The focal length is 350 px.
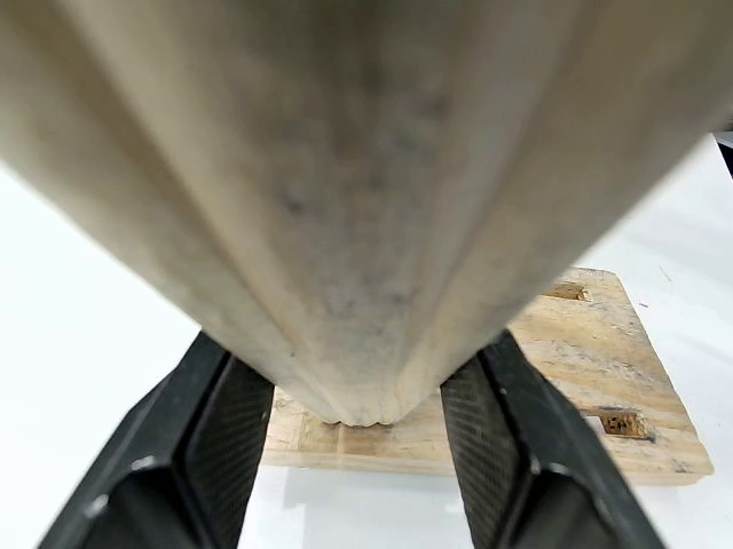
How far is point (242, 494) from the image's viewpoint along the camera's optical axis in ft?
0.224

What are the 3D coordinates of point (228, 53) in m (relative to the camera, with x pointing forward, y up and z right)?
(0.032, 0.022, -0.012)

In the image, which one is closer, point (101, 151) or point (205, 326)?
point (101, 151)

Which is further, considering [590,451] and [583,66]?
[590,451]

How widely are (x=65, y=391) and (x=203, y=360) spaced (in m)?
0.164

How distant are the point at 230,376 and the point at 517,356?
0.176 feet

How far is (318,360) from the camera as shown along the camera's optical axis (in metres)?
0.067

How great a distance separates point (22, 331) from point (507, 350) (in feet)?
0.793

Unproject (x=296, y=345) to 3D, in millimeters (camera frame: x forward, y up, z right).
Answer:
(64, -10, -13)

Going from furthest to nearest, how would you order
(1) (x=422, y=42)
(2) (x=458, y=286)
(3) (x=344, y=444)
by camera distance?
(3) (x=344, y=444) > (2) (x=458, y=286) > (1) (x=422, y=42)

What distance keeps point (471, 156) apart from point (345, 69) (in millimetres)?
16

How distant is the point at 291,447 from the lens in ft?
0.355

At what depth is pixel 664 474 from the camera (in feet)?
0.384

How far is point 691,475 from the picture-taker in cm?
11.8

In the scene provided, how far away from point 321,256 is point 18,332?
22.5cm

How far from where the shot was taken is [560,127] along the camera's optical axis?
0.036 m

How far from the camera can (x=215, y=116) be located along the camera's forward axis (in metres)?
0.035

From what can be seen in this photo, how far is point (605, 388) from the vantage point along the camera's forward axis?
12.8 centimetres

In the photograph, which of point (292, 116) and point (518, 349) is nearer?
point (292, 116)

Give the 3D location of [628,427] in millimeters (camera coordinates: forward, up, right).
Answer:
(124, -48, 93)

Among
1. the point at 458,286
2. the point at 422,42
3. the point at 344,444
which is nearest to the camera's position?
the point at 422,42

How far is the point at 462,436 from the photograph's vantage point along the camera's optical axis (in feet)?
0.231

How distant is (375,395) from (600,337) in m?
0.112
